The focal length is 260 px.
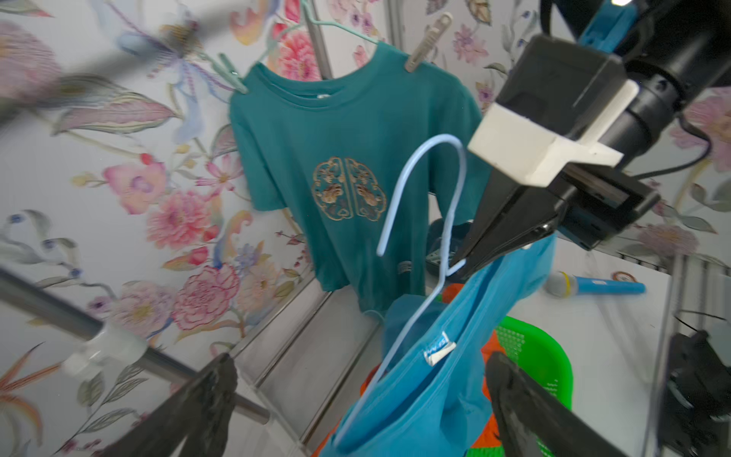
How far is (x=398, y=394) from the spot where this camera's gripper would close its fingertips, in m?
0.130

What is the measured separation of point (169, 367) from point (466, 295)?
353 mm

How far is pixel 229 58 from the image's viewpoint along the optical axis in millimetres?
482

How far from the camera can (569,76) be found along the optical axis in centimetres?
8.4

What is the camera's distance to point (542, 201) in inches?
6.01

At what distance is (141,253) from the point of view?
1.577 feet

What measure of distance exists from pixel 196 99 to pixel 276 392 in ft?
1.891

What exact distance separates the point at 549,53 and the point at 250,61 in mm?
567

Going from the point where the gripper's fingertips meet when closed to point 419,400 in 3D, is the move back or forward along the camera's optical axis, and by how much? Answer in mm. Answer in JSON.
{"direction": "forward", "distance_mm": 105}

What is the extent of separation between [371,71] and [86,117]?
420 mm

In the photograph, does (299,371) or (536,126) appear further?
(299,371)

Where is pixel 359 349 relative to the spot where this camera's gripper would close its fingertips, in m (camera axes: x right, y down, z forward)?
(-0.007, 0.222, 0.496)

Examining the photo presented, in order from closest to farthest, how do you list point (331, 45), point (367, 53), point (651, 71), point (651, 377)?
point (651, 71) → point (651, 377) → point (331, 45) → point (367, 53)

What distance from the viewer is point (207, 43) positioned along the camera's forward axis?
0.450m

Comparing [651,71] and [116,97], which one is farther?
[116,97]

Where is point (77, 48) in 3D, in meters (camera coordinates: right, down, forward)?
(-0.389, -0.222, 0.349)

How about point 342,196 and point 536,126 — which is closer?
point 536,126

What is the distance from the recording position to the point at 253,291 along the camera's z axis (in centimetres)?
68.7

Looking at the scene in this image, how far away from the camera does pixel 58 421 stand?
0.467 meters

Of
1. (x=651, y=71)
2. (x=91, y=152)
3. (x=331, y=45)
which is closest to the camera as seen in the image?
(x=651, y=71)

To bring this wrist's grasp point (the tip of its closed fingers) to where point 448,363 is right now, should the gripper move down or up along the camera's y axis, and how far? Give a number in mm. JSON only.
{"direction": "down", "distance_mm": 60}

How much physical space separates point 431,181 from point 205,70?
0.441m

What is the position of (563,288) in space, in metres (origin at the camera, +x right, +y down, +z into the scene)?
(0.434, 0.132, 0.550)

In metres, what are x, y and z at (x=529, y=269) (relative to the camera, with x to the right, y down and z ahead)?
(0.168, 0.044, 0.258)

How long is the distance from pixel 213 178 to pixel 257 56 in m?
0.249

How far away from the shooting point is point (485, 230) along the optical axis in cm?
17.5

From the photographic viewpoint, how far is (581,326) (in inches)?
20.69
